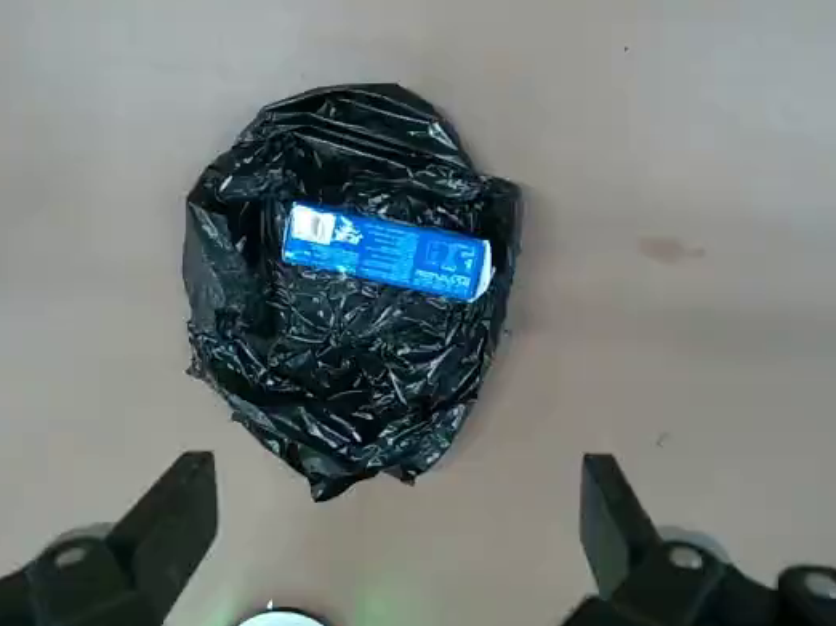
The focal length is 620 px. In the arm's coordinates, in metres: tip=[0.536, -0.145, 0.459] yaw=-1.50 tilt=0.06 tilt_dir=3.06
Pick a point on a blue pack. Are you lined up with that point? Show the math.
Blue pack: pixel (438, 261)
Where the gripper would land: (437, 234)
Offset right in the image ≈ 0.000 m
Offset up in the image ≈ -0.024 m
Image right, in the arm's axes = (cos(yaw), sin(yaw)) = (cos(-1.50), sin(-1.50)) = (0.071, -0.997)
Image up, in the arm's axes = (-sin(yaw), cos(yaw)) = (0.997, 0.071)
Move = offset right × image right + offset up × image up = 0.000 × (0.071, -0.997) + (-0.024) × (0.997, 0.071) = (-0.024, -0.002) m
New position = tip + move = (0.536, -0.145) + (-0.024, -0.002) = (0.512, -0.147) m
Length of the move = √((-0.024)² + (-0.002)²) = 0.024 m
Lined up (within 0.02 m)? 0.024 ≥ 0.02, so no
